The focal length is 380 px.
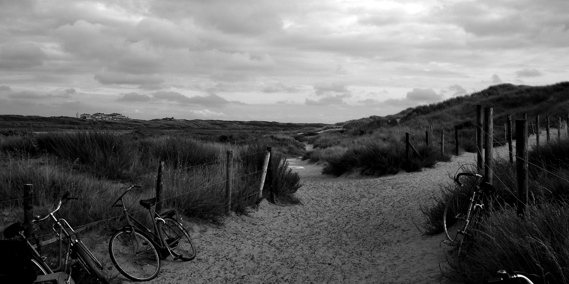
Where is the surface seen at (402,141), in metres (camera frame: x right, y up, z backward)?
(5.13, 0.04, -16.56)

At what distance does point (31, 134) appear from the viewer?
37.6ft

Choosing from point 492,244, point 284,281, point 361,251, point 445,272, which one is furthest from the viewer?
point 361,251

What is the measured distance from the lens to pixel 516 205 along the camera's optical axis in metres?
5.14

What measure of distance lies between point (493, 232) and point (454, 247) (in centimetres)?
138

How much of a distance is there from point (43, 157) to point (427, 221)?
9.19 m

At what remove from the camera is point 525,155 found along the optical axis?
4383 mm

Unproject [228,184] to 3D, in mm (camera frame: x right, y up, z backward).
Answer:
(-1186, -894, -8039)

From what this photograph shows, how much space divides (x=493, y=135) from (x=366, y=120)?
40.3 metres

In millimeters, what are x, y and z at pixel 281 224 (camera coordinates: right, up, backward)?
(-74, -1807, -8312)

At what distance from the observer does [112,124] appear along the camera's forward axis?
7875cm

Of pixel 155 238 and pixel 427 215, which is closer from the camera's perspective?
pixel 155 238

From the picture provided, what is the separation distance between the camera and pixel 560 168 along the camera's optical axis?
21.0ft

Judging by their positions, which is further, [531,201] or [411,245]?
[411,245]

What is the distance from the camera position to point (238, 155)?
10867 mm

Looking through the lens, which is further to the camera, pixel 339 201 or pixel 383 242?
pixel 339 201

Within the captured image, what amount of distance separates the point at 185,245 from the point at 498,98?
1470 inches

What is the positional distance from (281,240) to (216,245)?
1.24 m

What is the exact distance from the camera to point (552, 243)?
344 cm

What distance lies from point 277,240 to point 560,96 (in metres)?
33.3

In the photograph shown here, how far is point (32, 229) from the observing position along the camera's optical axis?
4.25 m

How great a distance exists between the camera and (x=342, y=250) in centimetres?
661

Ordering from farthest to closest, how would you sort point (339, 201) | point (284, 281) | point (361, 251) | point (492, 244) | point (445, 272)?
point (339, 201) → point (361, 251) → point (284, 281) → point (445, 272) → point (492, 244)
